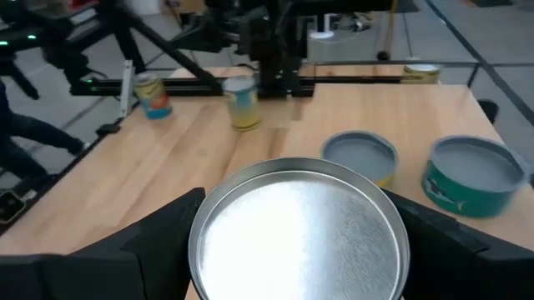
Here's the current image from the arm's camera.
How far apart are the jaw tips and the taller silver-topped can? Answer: 0.016 m.
